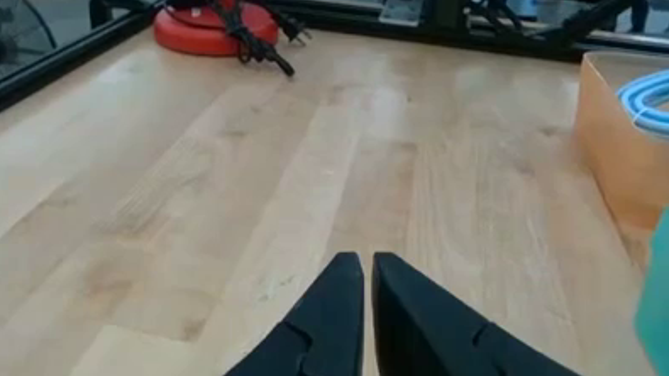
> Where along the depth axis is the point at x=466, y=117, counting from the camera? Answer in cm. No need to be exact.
Close to 52 cm.
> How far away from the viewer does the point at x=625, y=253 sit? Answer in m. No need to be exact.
It's roughly 0.36 m from the lens.
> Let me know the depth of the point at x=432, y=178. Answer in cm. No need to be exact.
Its depth is about 42 cm.
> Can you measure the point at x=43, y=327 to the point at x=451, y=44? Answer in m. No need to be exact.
Roughly 0.59 m in a straight line.
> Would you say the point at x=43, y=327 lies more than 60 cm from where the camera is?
no
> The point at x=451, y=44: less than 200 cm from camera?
yes
